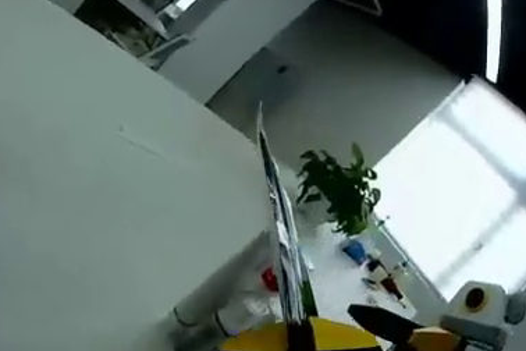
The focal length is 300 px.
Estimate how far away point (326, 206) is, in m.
1.140
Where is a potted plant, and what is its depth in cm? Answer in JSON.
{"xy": [331, 184], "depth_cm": 111.9}
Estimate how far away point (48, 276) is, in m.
0.202
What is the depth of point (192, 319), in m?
0.274
